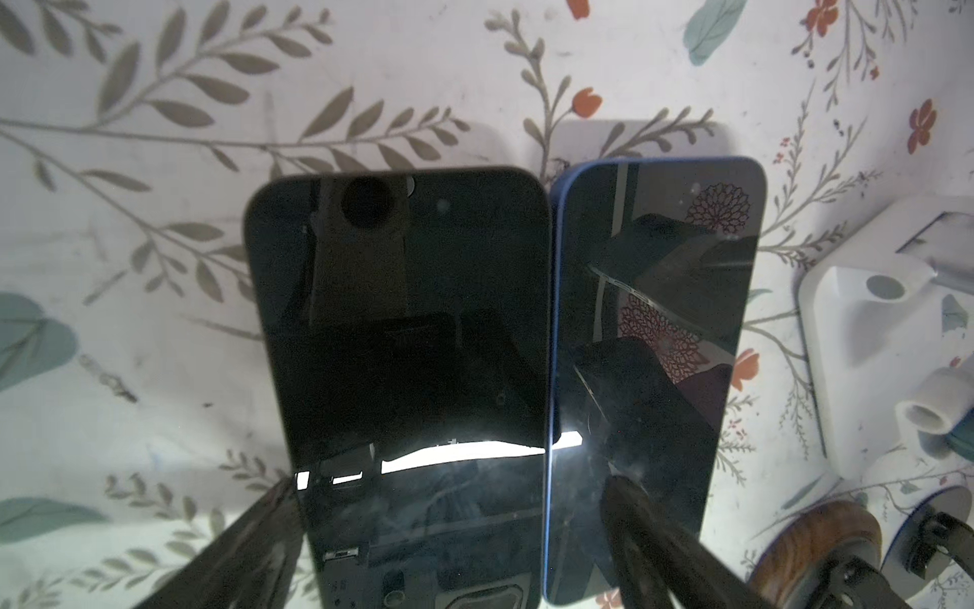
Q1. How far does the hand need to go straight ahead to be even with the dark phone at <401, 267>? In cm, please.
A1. I'd say 1.5 cm.

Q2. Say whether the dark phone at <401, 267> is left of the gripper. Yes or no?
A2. yes

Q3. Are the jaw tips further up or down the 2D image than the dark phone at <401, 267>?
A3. In the 2D image, the jaw tips appear further down.

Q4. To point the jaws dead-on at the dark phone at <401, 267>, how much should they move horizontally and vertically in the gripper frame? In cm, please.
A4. You'd move 1.3 cm to the left and 5.8 cm up.

